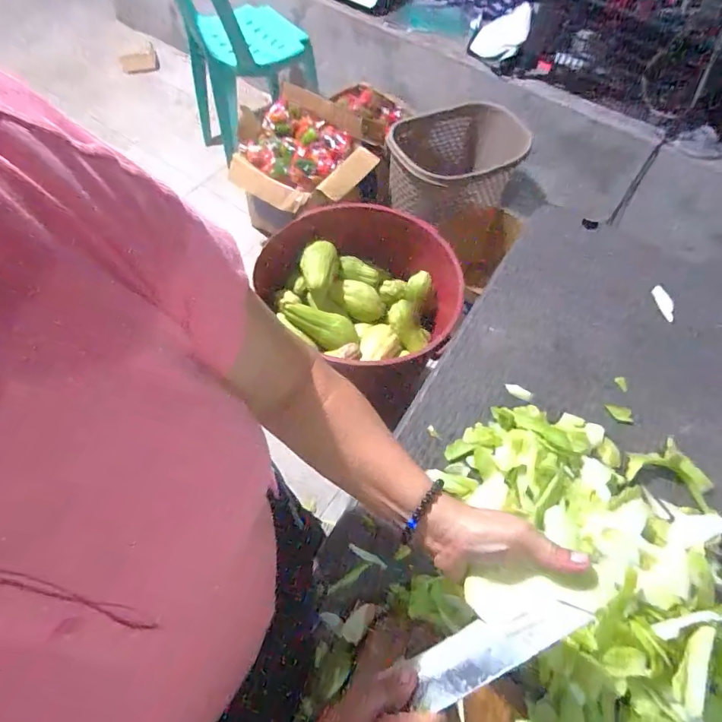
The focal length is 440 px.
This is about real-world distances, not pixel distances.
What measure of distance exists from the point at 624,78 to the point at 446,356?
1476mm

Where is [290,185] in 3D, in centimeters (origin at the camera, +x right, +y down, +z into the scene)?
(-22.7, -56.9, 141.1)

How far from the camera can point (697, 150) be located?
147.1 centimetres

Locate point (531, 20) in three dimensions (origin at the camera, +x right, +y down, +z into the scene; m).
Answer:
(0.639, -1.276, 1.633)

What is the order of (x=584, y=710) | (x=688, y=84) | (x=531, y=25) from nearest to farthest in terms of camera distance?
(x=584, y=710)
(x=688, y=84)
(x=531, y=25)

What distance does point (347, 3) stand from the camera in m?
1.776

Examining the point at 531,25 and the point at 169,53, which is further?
the point at 169,53

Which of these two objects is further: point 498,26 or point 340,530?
point 498,26

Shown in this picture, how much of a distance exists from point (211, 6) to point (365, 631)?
5.966 feet

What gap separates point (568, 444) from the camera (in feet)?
1.867

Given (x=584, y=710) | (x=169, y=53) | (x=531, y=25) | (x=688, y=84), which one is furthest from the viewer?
(x=169, y=53)

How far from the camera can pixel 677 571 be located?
1.604ft

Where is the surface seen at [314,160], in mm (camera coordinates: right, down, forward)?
(-154, -658, 1434)

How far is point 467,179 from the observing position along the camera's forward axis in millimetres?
1460

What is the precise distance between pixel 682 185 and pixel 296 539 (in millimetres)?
1803

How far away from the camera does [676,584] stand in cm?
47.9

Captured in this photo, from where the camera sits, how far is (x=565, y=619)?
1.085ft

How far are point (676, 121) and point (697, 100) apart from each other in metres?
0.071

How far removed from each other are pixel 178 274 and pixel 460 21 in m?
2.305

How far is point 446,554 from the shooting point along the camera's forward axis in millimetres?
366

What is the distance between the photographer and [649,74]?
145.6cm

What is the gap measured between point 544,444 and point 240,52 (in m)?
1.693

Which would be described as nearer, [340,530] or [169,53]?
[340,530]
